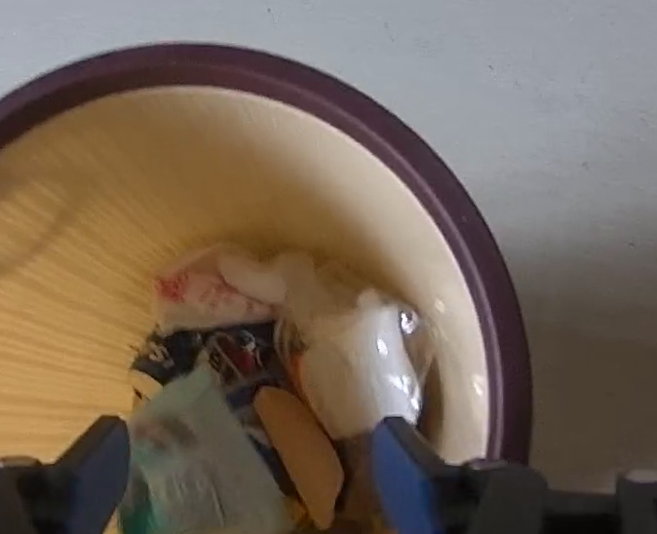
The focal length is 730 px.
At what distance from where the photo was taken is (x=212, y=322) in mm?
390

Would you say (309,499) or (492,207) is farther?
(492,207)

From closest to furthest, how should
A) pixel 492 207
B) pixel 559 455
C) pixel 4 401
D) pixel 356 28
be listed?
pixel 4 401 → pixel 559 455 → pixel 492 207 → pixel 356 28

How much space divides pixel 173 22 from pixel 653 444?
46.7 centimetres

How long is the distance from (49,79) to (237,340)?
0.214 meters

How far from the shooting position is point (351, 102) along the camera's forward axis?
0.226 meters

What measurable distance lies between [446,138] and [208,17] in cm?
20.9

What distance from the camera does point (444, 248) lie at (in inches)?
9.09

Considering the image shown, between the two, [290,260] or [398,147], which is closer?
[398,147]

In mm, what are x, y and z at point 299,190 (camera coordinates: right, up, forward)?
(-12, 33, 312)

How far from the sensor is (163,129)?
277mm

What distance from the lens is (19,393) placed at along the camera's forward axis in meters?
0.333

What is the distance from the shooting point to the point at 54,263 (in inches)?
13.00

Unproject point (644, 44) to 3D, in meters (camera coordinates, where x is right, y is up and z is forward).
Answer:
(0.242, 0.165, 0.495)

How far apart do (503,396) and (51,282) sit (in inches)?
9.09

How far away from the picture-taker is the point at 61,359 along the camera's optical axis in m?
0.371

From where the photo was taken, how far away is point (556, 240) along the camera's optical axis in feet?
1.546

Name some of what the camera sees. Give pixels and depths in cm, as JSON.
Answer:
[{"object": "packet", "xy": [194, 484], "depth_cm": 34.8}]
